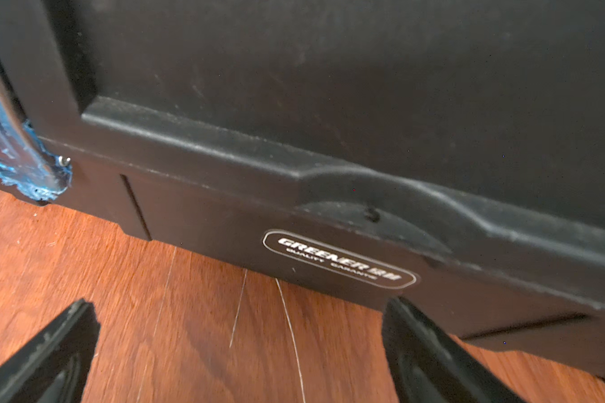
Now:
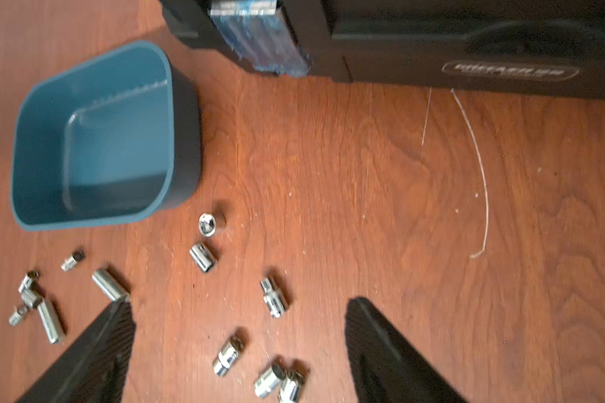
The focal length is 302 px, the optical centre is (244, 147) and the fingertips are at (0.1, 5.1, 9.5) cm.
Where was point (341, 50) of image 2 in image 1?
[114, 159]
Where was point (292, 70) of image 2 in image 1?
[32, 183]
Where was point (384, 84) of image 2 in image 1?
[194, 252]
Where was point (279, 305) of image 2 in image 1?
out of view
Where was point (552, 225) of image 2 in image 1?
out of view
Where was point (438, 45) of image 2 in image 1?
[257, 177]
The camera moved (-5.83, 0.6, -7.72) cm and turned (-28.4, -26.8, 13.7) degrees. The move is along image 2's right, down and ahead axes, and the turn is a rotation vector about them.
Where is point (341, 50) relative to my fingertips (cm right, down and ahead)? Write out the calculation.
In image 1: (114, 159)
Lens distortion: small
Corrected for the turn = (114, 159) rotated by (28.4, 26.8, -13.7) degrees = (247, 18)
Shift in x = 247 - 341 = -94 px
Pixels from centre = 247 - 244 = 3 px
Depth = (focal length · move right - pixels from centre · move ahead) / shift = (302 · (-5.83) - 3 · (-7.72)) / (-94) = (-1760.66 - (-23.16)) / (-94) = -1737.5 / (-94) = 18.5 cm
Right of the camera ≈ 6.0 cm
Down from the camera ≈ -5.5 cm
From the fingertips = (right, down, depth) - fingertips = (6.0, -5.5, 18.5) - (0.1, 5.1, 9.5) = (5.9, -10.6, 9.0) cm
Between the fingers? no
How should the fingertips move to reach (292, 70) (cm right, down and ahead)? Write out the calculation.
In image 1: (32, 183)
Lens distortion: small
Corrected for the turn = (32, 183) rotated by (28.4, 26.8, -13.7) degrees = (193, 62)
Shift in x = 193 - 292 = -99 px
Pixels from centre = 193 - 244 = -51 px
Depth = (focal length · move right - pixels from centre · move ahead) / shift = (302 · (-5.83) - (-51) · (-7.72)) / (-99) = (-1760.66 - 393.72) / (-99) = -2154.38 / (-99) = 21.8 cm
Right of the camera ≈ 3.5 cm
Down from the camera ≈ -5.2 cm
From the fingertips = (right, down, depth) - fingertips = (3.5, -5.2, 21.8) - (0.1, 5.1, 9.5) = (3.4, -10.3, 12.3) cm
Between the fingers? no
